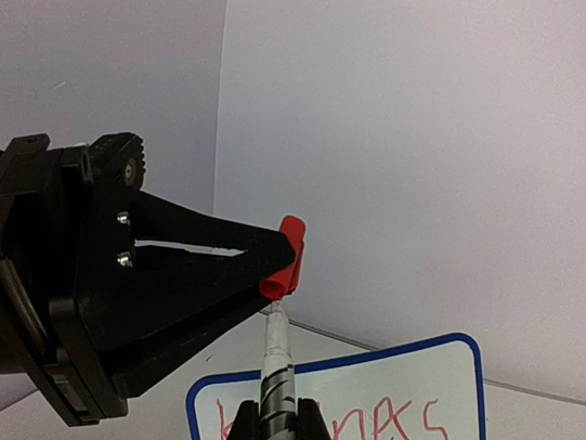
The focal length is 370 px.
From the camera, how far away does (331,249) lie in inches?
28.61

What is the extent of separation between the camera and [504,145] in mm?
540

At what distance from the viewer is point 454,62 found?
546mm

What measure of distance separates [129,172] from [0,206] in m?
0.12

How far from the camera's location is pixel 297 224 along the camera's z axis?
16.2 centimetres

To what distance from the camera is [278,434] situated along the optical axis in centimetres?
7.8

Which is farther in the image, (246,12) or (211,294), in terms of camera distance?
(246,12)

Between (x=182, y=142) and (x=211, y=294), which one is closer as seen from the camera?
(x=211, y=294)

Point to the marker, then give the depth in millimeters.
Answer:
(275, 388), 96 millimeters

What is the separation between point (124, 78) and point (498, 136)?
2.052 feet

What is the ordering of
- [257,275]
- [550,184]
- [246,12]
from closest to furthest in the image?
[257,275] → [550,184] → [246,12]

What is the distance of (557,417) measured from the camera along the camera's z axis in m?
0.48

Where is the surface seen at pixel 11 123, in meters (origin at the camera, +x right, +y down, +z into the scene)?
(-0.378, -0.133, 0.393)

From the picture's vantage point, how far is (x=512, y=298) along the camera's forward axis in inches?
22.82

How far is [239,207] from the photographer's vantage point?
0.81 metres

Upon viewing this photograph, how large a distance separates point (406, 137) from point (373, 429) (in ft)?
1.65

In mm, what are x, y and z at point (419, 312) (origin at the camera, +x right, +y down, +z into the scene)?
(242, 175, 669)

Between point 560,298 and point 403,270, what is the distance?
0.30 m
